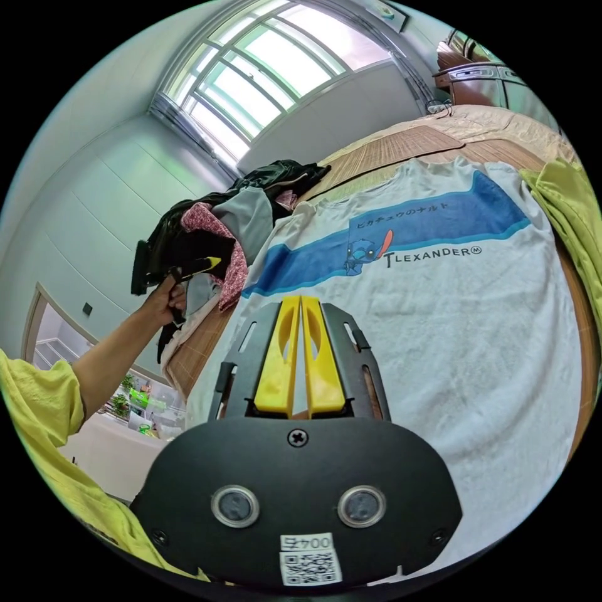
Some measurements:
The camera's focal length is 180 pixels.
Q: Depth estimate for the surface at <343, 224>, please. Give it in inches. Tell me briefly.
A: In camera coordinates, the surface at <343, 224> has a depth of 14.5 inches.
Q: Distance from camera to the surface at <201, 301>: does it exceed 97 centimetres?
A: no
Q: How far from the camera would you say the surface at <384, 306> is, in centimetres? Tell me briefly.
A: Along the camera's viewing axis, the surface at <384, 306> is 19.4 centimetres out.
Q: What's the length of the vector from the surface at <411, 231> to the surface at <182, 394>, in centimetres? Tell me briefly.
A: Going straight from the surface at <411, 231> to the surface at <182, 394> covers 67.2 centimetres.
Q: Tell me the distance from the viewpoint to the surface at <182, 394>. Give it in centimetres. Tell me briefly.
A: From the lens, the surface at <182, 394> is about 40.9 centimetres away.
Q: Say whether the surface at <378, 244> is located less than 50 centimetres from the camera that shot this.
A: yes
